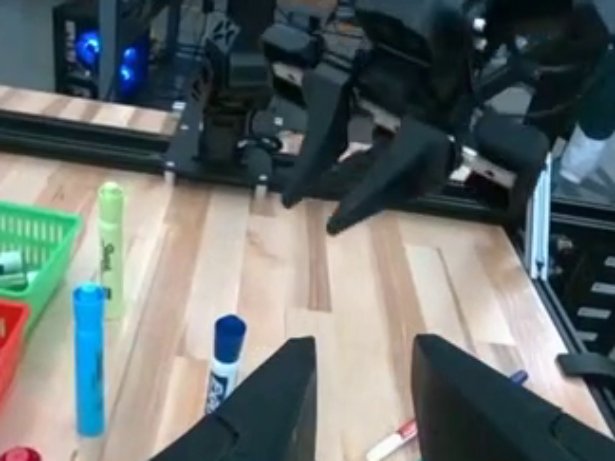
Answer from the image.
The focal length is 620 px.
nearest to tool tip (the blue-capped marker at column 88, row 293 vs the green marker at column 109, row 194):
the blue-capped marker
